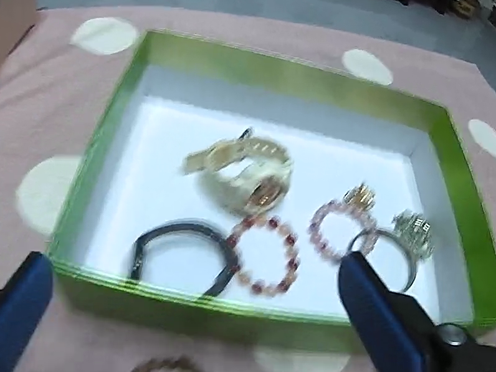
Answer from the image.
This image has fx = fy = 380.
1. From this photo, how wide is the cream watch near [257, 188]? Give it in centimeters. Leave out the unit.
6.5
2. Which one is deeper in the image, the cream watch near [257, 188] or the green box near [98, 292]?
cream watch
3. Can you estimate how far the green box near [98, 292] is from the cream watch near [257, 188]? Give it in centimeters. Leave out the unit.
13.3
